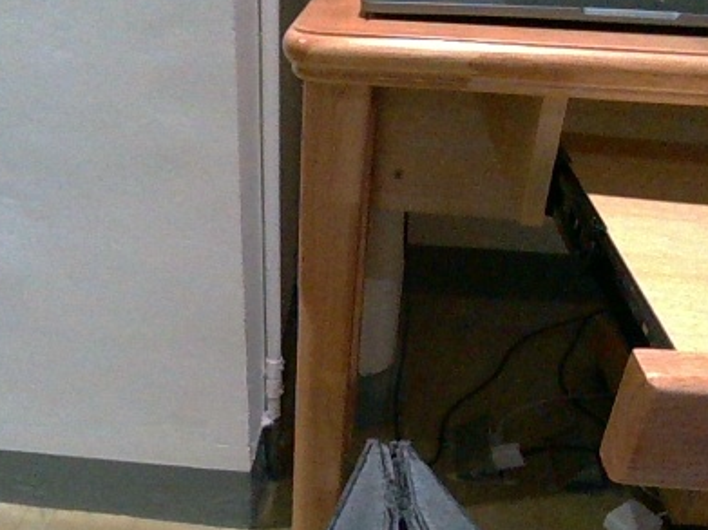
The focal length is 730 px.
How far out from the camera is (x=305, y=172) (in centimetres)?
43.2

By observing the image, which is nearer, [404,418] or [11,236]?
[11,236]

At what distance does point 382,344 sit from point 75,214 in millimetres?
496

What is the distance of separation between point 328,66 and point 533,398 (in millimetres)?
1013

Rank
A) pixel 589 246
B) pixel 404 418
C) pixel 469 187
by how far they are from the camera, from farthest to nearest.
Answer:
pixel 404 418
pixel 469 187
pixel 589 246

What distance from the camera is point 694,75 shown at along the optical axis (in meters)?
0.38

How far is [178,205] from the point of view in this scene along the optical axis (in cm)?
76.7

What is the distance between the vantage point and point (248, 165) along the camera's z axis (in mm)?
770

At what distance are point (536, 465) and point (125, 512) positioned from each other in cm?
62.9

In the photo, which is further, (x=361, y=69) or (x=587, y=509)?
(x=587, y=509)

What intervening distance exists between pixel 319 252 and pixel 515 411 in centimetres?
88.8

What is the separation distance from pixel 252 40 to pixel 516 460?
0.75 m

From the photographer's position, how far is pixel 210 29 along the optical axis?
2.253 feet

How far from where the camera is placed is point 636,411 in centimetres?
24.0

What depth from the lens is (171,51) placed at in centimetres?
69.4

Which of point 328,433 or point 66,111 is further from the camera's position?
point 66,111

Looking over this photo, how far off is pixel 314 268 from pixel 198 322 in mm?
414

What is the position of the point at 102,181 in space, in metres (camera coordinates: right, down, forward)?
(-0.265, -0.087, 0.755)

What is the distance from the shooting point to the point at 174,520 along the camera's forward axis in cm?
98.5

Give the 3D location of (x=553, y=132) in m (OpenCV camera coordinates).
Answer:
(0.109, -0.072, 0.407)

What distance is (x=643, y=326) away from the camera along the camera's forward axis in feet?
0.97

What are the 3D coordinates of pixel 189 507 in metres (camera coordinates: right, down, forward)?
(-0.229, 0.337, 0.973)

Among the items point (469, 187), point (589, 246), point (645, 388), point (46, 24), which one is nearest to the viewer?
point (645, 388)
